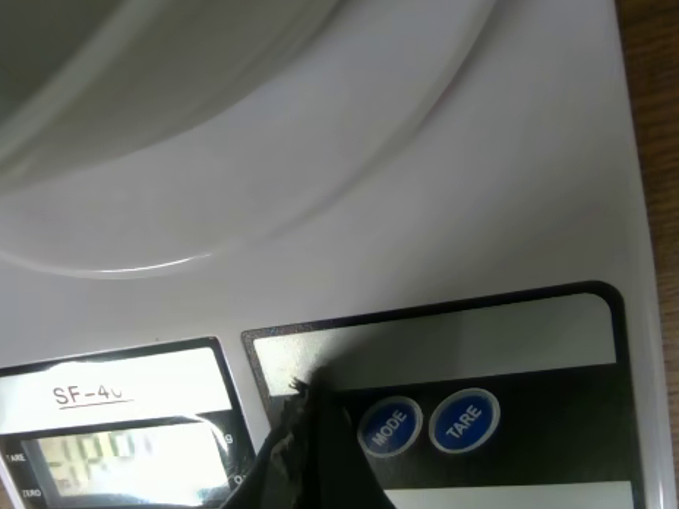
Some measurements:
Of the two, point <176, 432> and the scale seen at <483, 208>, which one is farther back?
Point <176, 432>
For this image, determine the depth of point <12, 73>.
90 mm
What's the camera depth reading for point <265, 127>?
83 mm
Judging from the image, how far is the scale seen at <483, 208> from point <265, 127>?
40 mm
